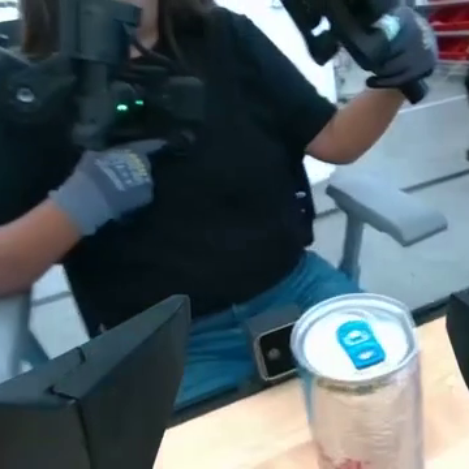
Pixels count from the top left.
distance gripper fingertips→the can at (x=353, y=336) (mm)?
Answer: 69 mm.
